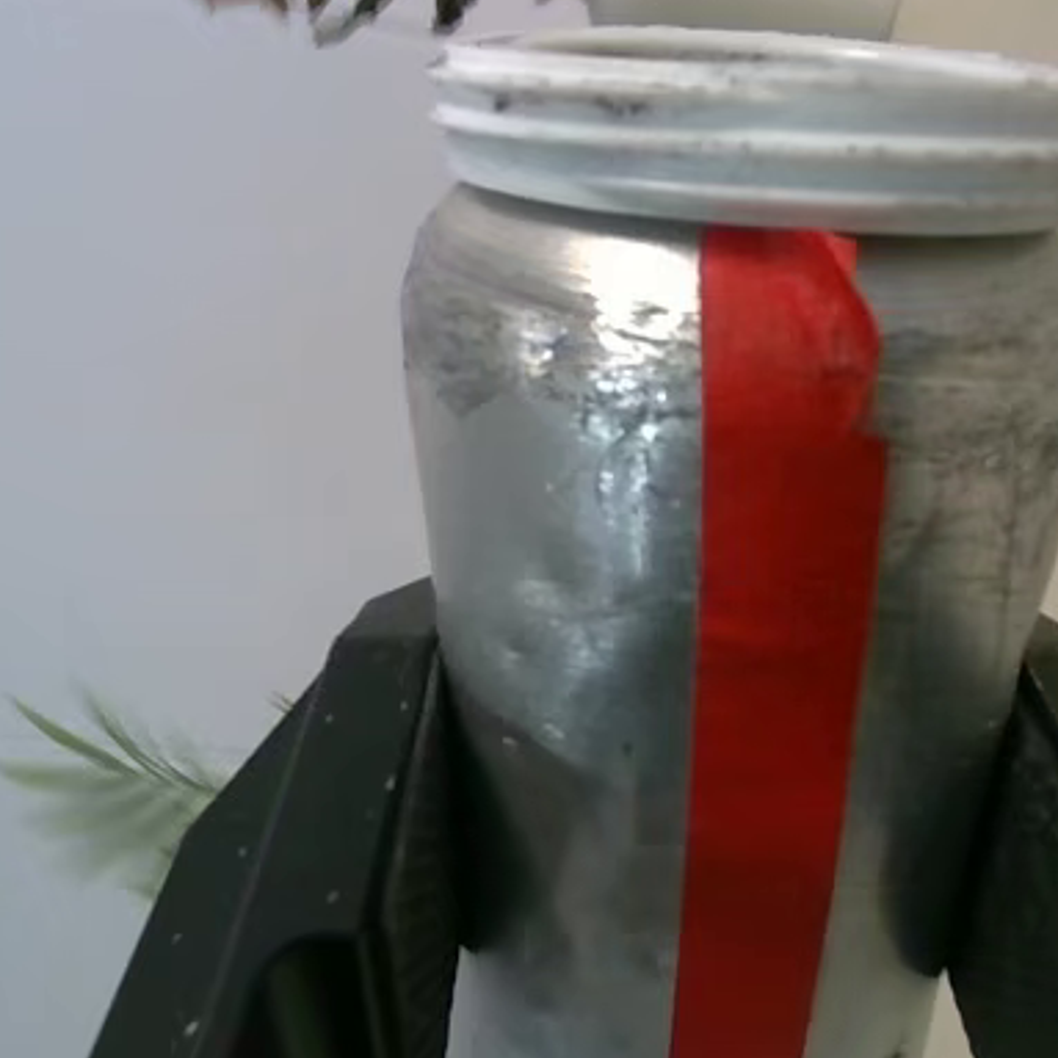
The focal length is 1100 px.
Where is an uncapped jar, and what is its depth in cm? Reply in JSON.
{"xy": [752, 675], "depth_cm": 6.2}
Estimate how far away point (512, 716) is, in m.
0.068
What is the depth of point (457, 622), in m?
0.071
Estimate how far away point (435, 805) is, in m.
0.071
